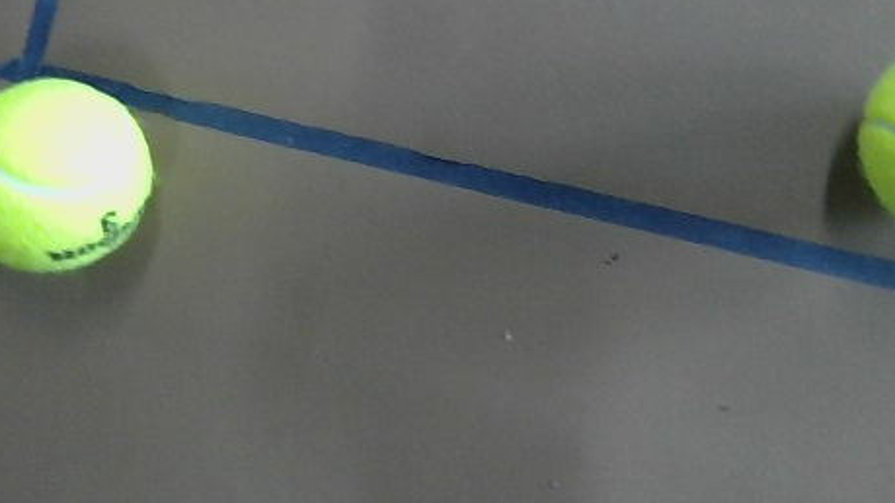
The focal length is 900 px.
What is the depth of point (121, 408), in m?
0.353
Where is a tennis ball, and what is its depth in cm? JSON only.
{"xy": [47, 180], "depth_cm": 29.8}
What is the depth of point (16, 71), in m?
0.370
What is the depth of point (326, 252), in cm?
34.9
